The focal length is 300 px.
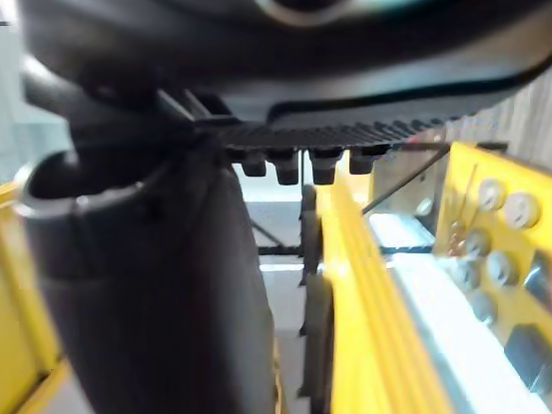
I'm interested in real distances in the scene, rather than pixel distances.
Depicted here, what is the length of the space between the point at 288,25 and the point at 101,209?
0.042m

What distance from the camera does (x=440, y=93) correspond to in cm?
5.9

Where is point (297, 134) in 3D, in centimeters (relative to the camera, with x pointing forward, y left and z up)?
(7.3, -0.5, 1.7)

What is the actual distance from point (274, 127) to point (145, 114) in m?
0.026

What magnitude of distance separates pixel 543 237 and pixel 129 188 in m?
0.839

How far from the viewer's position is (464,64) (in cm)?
5.4

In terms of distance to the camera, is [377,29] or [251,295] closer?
[377,29]

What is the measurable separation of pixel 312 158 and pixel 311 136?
0.177 feet

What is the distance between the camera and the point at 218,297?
0.202ft

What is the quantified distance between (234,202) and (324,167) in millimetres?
76

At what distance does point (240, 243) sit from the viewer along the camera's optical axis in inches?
2.86

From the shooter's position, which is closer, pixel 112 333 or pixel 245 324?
pixel 112 333

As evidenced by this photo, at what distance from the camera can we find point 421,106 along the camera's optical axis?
63mm

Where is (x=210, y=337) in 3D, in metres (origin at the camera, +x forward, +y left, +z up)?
(0.060, 0.013, -0.026)

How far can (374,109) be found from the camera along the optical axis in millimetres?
63

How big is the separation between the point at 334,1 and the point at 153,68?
3.2 centimetres

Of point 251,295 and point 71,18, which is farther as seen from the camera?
point 251,295

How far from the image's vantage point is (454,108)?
0.209ft

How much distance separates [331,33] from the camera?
5.2 cm

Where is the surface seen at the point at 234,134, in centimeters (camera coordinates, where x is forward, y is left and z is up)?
(7.0, 1.0, 1.6)

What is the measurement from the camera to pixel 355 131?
0.239ft
